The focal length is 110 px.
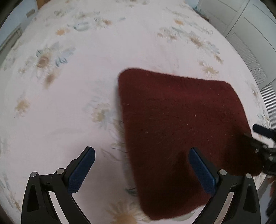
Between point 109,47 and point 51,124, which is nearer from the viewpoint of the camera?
point 51,124

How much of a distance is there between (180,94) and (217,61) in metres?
0.319

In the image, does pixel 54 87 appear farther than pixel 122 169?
Yes

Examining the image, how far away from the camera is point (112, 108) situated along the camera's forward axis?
208mm

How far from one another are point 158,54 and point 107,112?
207mm

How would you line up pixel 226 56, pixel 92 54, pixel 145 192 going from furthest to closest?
pixel 226 56 → pixel 92 54 → pixel 145 192

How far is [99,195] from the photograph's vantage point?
152 millimetres

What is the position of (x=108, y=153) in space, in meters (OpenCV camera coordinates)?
(-0.052, 0.072, 0.180)

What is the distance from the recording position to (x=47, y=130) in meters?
0.178

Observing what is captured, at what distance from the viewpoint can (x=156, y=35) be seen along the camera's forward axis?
31.1 cm

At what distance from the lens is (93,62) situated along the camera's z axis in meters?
0.242

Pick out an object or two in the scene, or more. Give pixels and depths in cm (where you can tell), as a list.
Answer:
- floral bedsheet (58, 105): 19.8 cm
- dark red knitted garment (180, 120)

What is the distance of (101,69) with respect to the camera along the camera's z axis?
23.6 cm

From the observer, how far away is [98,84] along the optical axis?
22.1cm

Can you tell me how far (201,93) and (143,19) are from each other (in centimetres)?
42.0

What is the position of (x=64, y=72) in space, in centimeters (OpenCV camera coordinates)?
(-18.8, -10.2, 22.5)

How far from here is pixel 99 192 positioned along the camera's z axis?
154 mm

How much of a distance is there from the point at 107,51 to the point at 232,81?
1.412ft
